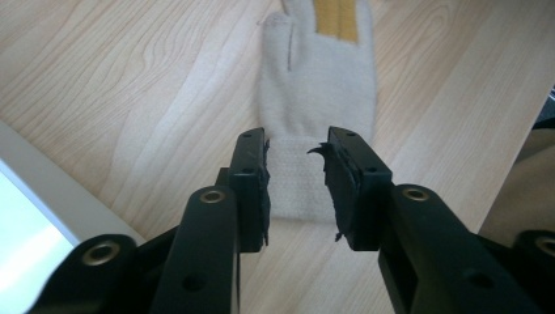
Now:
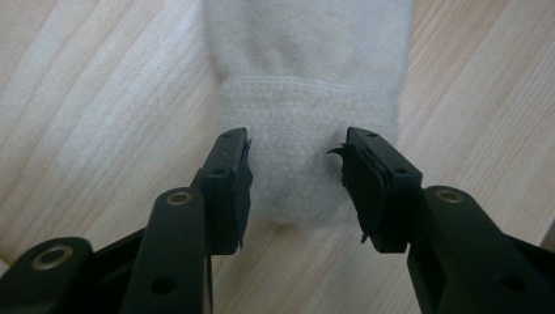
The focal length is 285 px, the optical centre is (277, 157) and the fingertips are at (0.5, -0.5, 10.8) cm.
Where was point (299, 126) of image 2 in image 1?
[313, 163]
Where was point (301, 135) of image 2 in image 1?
[315, 167]
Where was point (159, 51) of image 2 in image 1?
[229, 122]
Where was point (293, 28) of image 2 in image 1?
[310, 112]
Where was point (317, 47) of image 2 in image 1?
[322, 122]
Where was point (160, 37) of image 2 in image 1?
[230, 114]
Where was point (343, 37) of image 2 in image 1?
[337, 116]
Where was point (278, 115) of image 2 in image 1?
[302, 157]
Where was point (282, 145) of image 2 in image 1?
[305, 173]
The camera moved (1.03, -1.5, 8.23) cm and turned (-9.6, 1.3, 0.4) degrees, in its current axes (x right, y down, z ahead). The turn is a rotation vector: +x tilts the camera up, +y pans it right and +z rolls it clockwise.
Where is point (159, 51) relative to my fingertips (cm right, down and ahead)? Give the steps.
Same point in image 1: (229, 122)
Lens distortion: small
Without the rotation = (229, 122) rotated by (9.6, -1.3, -0.4) degrees = (220, 72)
Shift in x = 220 - 159 = 61 px
Pixels from centre = 220 - 277 = -57 px
Depth = (focal length × move right - pixels from centre × move ahead) / shift = (285 × 1.03 - (-57) × 8.23) / 61 = (293.55 - (-469.11)) / 61 = 762.66 / 61 = 12.5 cm
Right of the camera = (x - centre x) × depth / focal length = (159 - 277) × 12.5 / 285 = -5.2 cm
Down from the camera = (y - centre y) × depth / focal length = (51 - 157) × 12.5 / 285 = -4.6 cm
Offset = (right, down, depth) - fingertips = (-5.2, -4.6, 12.5) - (0.5, -0.5, 10.8) = (-5.7, -4.1, 1.7) cm
Between the fingers? no
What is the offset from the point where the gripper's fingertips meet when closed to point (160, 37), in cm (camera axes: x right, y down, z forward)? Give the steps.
Same point in image 1: (230, 114)
Lens distortion: small
Without the rotation = (230, 114) rotated by (9.6, -1.3, -0.4) degrees = (221, 63)
Shift in x = 221 - 160 = 61 px
Pixels from centre = 221 - 277 = -56 px
Depth = (focal length × move right - pixels from centre × move ahead) / shift = (285 × 1.03 - (-56) × 8.23) / 61 = (293.55 - (-460.88)) / 61 = 754.43 / 61 = 12.4 cm
Right of the camera = (x - centre x) × depth / focal length = (160 - 277) × 12.4 / 285 = -5.1 cm
Down from the camera = (y - centre y) × depth / focal length = (37 - 157) × 12.4 / 285 = -5.2 cm
Offset = (right, down, depth) - fingertips = (-5.1, -5.2, 12.4) - (0.5, -0.5, 10.8) = (-5.6, -4.7, 1.6) cm
Between the fingers? no
